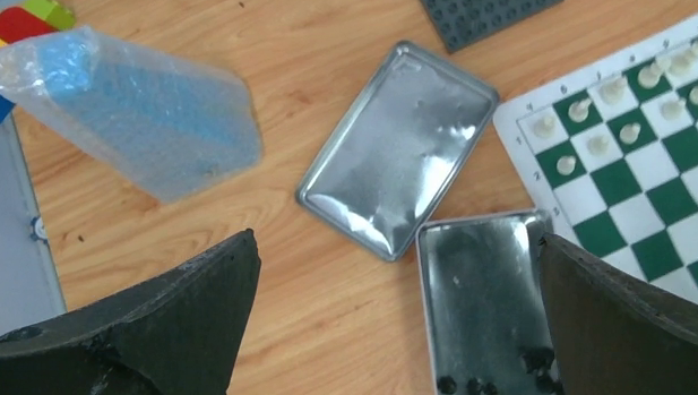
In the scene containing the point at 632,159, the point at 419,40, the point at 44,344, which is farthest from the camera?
the point at 419,40

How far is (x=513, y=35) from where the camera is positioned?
1.530 feet

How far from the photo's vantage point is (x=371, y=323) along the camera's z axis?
448 mm

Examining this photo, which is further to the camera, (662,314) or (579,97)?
(579,97)

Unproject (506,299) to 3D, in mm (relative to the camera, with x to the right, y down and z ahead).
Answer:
(141, 91, 426)

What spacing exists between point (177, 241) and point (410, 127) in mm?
252

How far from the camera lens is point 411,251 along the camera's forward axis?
45.2 cm

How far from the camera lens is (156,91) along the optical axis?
0.362m

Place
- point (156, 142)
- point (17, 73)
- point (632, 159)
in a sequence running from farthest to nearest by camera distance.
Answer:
point (632, 159) → point (156, 142) → point (17, 73)

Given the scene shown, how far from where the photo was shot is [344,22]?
0.502 metres

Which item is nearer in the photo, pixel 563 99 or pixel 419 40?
pixel 563 99

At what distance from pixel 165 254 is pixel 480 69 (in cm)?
35.5

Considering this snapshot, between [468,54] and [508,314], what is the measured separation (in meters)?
0.251

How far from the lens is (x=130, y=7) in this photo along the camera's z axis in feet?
1.808

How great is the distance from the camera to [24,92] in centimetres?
30.1

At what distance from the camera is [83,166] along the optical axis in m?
0.528

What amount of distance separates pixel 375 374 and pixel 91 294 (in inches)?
11.26

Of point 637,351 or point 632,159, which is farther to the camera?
point 632,159

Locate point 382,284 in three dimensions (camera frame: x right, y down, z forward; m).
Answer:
(0.032, 0.080, 0.451)

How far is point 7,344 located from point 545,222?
0.414 meters

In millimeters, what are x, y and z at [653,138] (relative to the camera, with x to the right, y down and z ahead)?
(283, -55, 424)

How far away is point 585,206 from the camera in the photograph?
1.398ft

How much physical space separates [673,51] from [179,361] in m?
0.509
